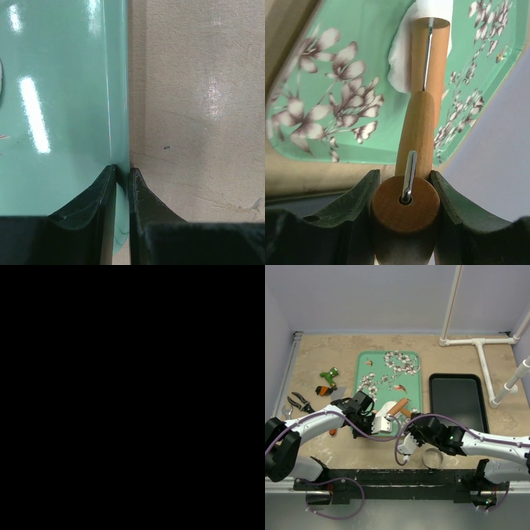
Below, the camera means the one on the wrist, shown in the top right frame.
[request] Based on this photo, what's the distance between the green tray at 362,22 and pixel 360,205? Report lengths in mm.
[reply] about 134 millimetres
[request] Which is the closer of the two, the dough at 400,52 or pixel 359,160?
[reply] the dough at 400,52
[request] Camera distance of the green tray at 362,22? Report lengths in mm.
[reply] about 172 millimetres
[request] Depth reading at the rolling pin at 421,127? Report lengths in mm.
[reply] about 168 millimetres
[request] Tell me if pixel 453,171 is nearer to the camera than 390 millimetres.
[reply] no
